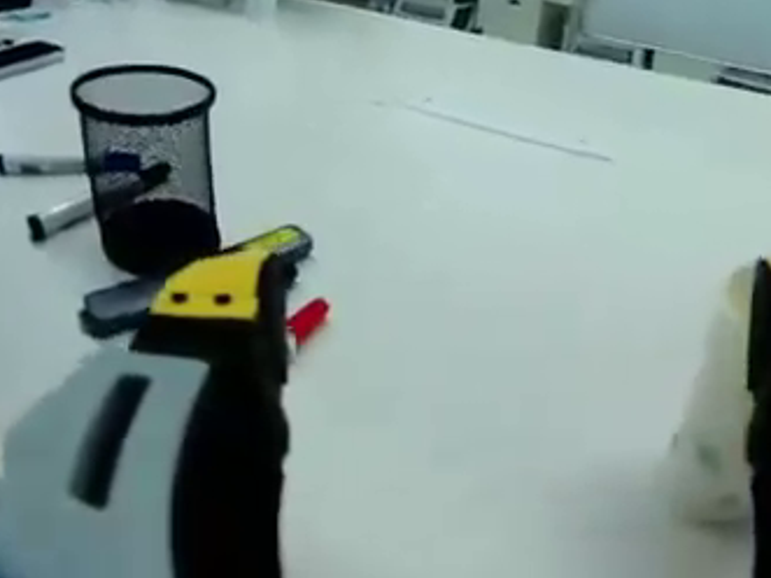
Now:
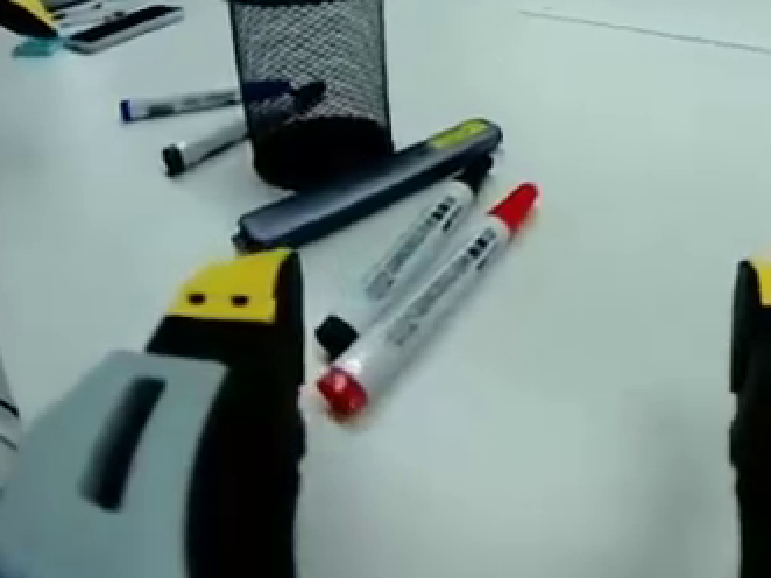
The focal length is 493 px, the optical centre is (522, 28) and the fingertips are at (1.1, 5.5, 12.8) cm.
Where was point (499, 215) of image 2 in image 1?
[292, 326]
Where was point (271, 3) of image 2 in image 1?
[109, 119]
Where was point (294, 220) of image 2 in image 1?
[130, 305]
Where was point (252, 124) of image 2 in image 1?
[100, 203]
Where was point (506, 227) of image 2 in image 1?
[295, 339]
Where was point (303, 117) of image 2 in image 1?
[147, 198]
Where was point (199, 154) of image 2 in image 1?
[57, 225]
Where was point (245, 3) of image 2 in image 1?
[91, 115]
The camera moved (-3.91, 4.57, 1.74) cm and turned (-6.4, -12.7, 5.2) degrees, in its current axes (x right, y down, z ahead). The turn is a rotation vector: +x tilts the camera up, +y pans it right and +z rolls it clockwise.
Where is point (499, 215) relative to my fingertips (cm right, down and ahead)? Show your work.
In image 1: (292, 326)
Lens distortion: too large to triangulate
Estimated depth ≈ 19.0 cm
Right of the camera ≈ -0.9 cm
Down from the camera ≈ 7.6 cm
Offset = (right, down, depth) - fingertips = (-0.9, 7.6, 19.0) - (1.1, 5.5, 12.8) = (-2.0, 2.1, 6.2) cm
Between the fingers? no
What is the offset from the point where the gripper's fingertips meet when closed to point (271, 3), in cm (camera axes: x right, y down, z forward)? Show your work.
In image 1: (109, 119)
Lens distortion: too large to triangulate
Estimated depth ≈ 18.5 cm
Right of the camera ≈ -10.4 cm
Down from the camera ≈ -1.0 cm
Offset = (right, down, depth) - fingertips = (-10.4, -1.0, 18.5) - (1.1, 5.5, 12.8) = (-11.5, -6.5, 5.7) cm
Between the fingers? no
